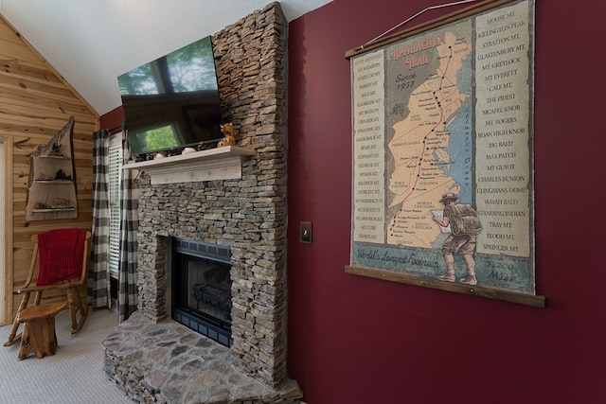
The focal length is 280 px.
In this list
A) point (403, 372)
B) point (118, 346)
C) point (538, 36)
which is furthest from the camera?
point (118, 346)

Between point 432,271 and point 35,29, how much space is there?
4.35 meters

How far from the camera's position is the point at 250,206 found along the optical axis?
1.77 metres

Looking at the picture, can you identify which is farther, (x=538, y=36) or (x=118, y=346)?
(x=118, y=346)

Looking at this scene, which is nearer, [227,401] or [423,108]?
[423,108]

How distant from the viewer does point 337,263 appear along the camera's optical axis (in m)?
1.57

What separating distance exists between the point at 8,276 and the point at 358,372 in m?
3.82

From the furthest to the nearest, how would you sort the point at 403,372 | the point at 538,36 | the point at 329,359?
the point at 329,359 → the point at 403,372 → the point at 538,36

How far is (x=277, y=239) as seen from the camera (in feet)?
5.56

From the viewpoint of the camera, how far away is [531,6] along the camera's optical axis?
41.4 inches

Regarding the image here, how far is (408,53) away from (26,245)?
4.23 metres

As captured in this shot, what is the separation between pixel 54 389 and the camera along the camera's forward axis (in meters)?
2.02

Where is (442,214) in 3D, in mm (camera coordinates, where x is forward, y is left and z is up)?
(1232, -620, -55)

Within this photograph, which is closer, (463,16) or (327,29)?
(463,16)

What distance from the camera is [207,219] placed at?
2020 mm

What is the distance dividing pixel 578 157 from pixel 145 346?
275 cm

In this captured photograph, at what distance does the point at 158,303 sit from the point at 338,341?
5.64 feet

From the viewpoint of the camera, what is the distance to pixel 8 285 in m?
3.02

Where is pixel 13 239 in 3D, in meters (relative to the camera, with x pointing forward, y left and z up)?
(3.06, 3.19, -0.42)

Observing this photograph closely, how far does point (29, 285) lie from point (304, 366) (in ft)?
10.2

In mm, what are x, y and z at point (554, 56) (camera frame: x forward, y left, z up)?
(1031, -934, 542)

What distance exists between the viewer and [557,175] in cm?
103

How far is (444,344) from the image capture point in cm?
126
